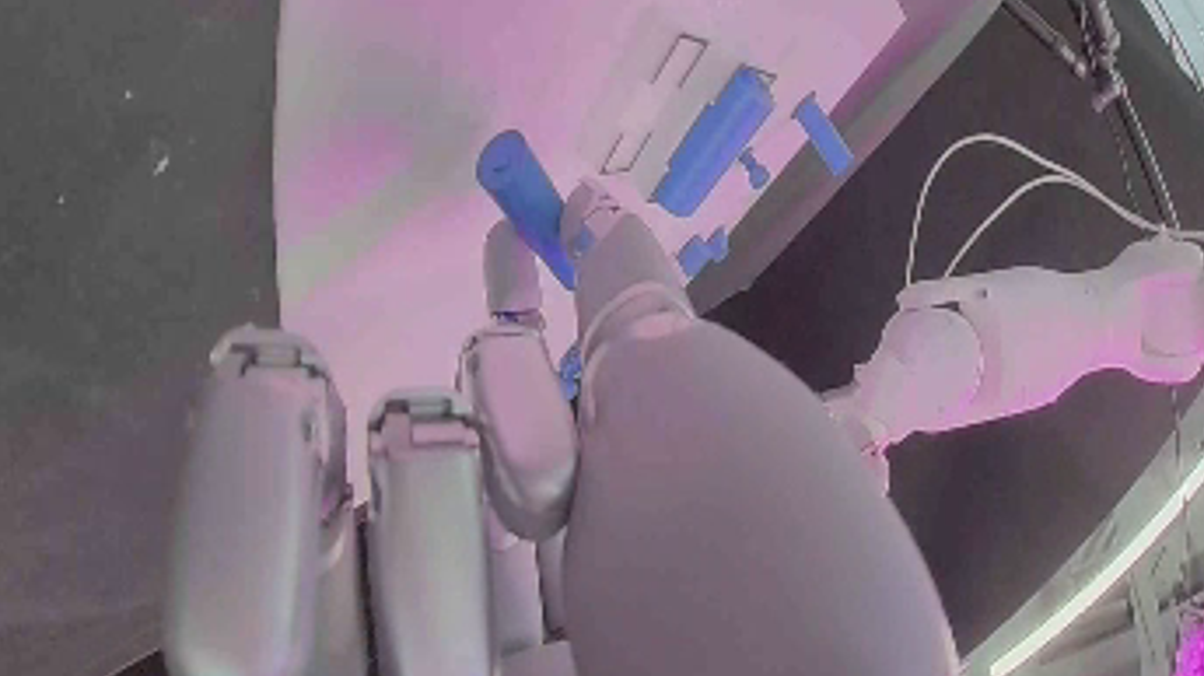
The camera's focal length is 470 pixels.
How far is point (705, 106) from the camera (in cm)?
17.5
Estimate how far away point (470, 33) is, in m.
0.10
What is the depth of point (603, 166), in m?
0.17
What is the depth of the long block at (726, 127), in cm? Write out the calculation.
Actual span ≈ 6.3 cm
Edges: (665, 209), (766, 75)
Span in the image = √((766 − 665)² + (209 − 75)²) = 168 px
Depth = focal length × actual span / span in the image = 470 × 6.3 / 168 = 17.6 cm
